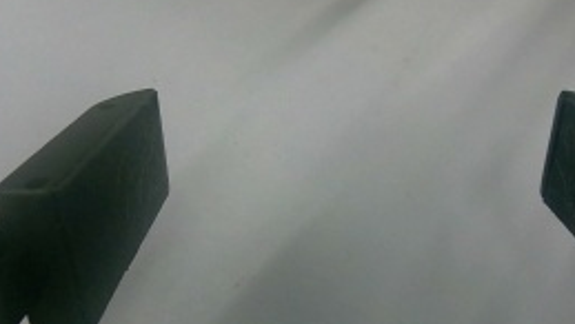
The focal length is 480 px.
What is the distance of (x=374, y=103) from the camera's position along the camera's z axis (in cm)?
14.3

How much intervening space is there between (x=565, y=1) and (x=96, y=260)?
0.17m

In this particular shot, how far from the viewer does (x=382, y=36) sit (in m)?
0.16

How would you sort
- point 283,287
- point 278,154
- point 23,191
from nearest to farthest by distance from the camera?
point 23,191
point 283,287
point 278,154

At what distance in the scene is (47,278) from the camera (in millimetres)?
65

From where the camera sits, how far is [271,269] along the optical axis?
119mm

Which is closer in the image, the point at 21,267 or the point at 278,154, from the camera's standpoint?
the point at 21,267

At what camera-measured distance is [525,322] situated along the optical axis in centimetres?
10.4

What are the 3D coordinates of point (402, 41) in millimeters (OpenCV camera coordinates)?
(39, -41, 156)

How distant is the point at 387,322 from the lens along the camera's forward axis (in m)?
0.11

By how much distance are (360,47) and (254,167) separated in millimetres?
56

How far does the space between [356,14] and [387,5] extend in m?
0.01

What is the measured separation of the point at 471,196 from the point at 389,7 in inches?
3.09

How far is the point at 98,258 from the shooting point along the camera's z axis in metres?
0.07

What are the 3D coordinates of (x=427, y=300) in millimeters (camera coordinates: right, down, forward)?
(32, 31, 110)

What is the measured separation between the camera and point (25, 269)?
6.5cm

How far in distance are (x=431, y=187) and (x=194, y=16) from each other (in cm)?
10.8

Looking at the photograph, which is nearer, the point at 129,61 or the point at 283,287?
the point at 283,287

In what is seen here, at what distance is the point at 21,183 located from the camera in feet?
0.21

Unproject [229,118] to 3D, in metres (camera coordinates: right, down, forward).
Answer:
(-0.017, -0.013, 0.147)

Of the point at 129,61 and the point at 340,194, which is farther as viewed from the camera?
the point at 129,61

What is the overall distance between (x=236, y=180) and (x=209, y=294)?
0.103 ft

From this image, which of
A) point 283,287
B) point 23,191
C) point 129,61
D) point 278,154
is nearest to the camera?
point 23,191
